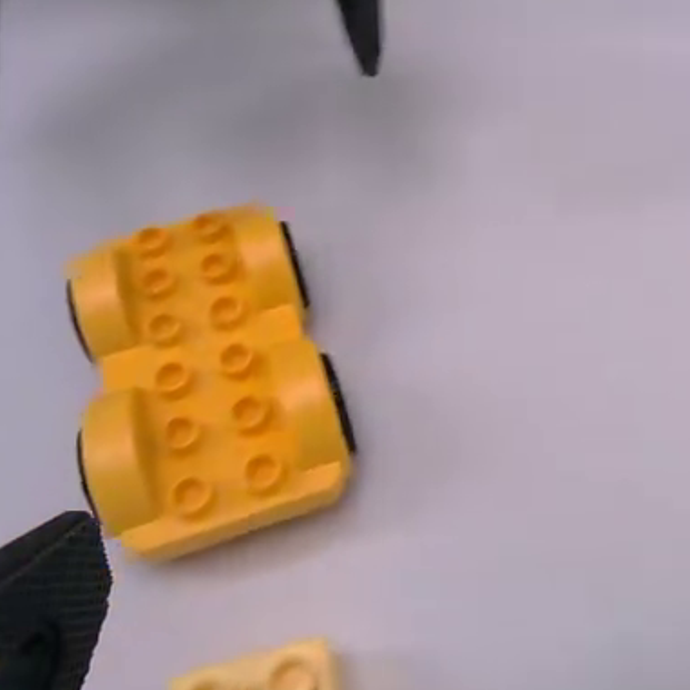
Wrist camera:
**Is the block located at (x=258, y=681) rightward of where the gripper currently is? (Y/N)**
N

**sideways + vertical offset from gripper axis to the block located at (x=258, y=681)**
left 3.6 centimetres and down 5.5 centimetres

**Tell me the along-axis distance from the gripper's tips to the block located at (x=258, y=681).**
1.9 centimetres

